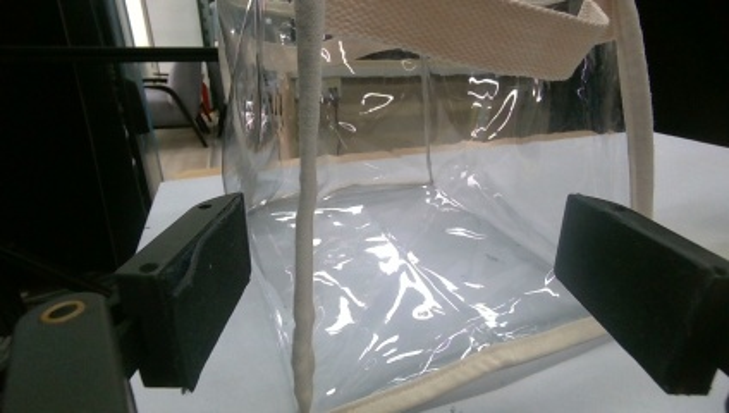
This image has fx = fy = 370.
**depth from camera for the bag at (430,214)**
35.5 centimeters.

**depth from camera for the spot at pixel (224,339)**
21.0 centimeters.

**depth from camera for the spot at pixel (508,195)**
40.0 centimeters.

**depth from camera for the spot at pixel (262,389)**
17.9 centimeters.

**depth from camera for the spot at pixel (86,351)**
5.1 centimeters.

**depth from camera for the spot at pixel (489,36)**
11.4 centimeters.

